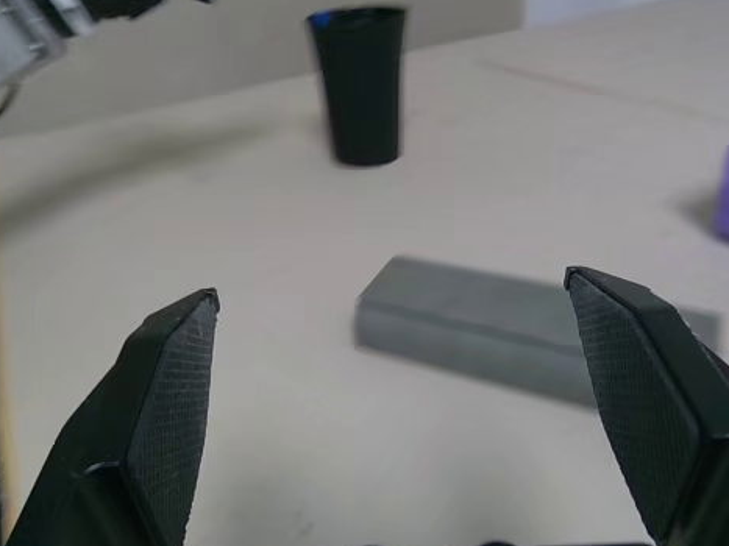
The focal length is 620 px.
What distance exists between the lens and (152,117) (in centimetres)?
68.7

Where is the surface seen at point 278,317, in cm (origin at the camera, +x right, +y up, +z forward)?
(-4.7, -2.4, 33.7)

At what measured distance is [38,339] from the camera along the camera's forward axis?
331 millimetres

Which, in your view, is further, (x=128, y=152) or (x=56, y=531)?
(x=128, y=152)

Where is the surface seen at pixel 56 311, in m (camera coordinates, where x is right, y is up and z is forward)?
(-0.181, -0.023, 0.354)

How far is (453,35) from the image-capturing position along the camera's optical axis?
1409mm

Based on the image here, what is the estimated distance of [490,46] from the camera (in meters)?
0.876

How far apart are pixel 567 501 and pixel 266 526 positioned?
111 millimetres

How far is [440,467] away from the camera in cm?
24.4

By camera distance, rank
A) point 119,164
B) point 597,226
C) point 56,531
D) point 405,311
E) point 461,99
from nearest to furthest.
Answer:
point 56,531, point 405,311, point 597,226, point 119,164, point 461,99

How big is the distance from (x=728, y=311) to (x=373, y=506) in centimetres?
21.0

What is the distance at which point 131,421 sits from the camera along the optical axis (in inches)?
3.32

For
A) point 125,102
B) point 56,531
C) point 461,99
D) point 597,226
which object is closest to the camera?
point 56,531

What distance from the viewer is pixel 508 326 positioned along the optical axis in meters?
0.272

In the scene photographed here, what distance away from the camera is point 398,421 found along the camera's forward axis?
26.6cm

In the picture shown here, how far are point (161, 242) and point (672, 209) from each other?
1.133 ft

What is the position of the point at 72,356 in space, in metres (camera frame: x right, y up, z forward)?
(-0.154, -0.044, 0.318)

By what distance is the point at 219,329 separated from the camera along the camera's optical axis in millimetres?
331

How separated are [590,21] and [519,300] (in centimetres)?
84.4

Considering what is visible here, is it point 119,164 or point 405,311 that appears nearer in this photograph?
point 405,311

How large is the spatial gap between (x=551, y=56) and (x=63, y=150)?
0.597 metres

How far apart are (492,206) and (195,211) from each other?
21.9 centimetres

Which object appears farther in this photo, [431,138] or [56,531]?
[431,138]
